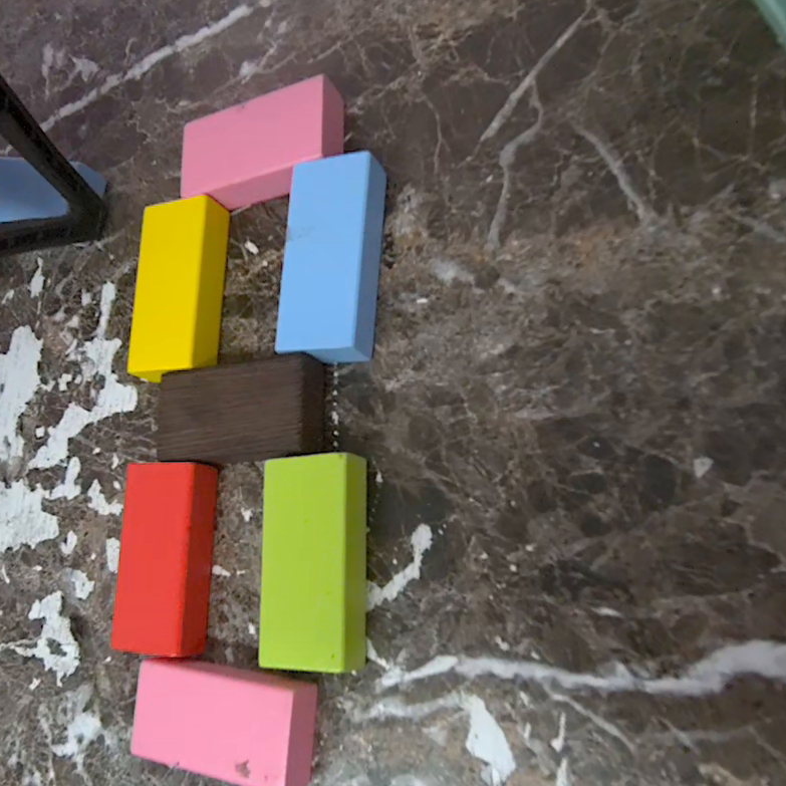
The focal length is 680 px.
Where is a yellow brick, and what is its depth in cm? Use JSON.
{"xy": [187, 228], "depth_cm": 24.5}
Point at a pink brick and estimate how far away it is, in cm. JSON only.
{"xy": [247, 145], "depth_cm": 23.8}
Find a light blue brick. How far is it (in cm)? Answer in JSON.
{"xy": [333, 245], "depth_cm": 21.5}
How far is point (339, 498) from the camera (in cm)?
20.2
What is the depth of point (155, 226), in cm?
25.2
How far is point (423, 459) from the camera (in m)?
0.208
